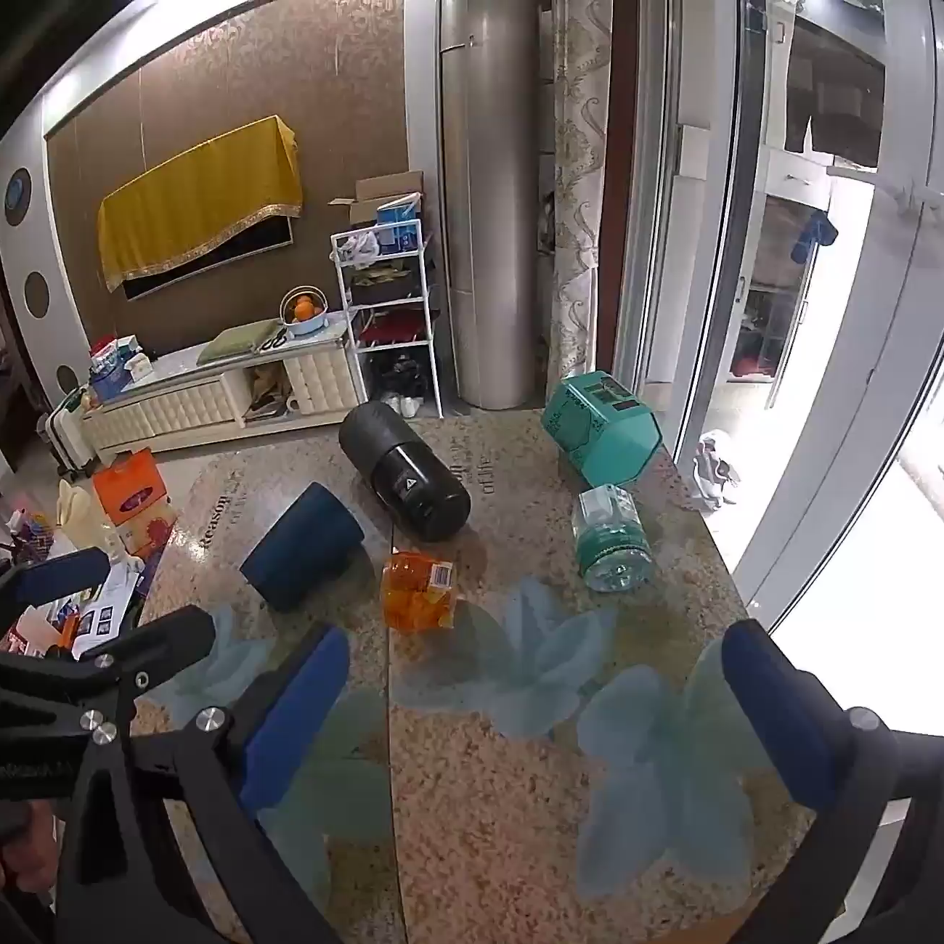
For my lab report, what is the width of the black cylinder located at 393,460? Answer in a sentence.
Edge to edge, the black cylinder located at 393,460 spans 7.1cm.
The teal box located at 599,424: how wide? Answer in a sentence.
The teal box located at 599,424 measures 9.1cm across.
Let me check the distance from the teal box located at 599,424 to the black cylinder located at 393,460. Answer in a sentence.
The Euclidean distance from the teal box located at 599,424 to the black cylinder located at 393,460 measures 20.1cm.
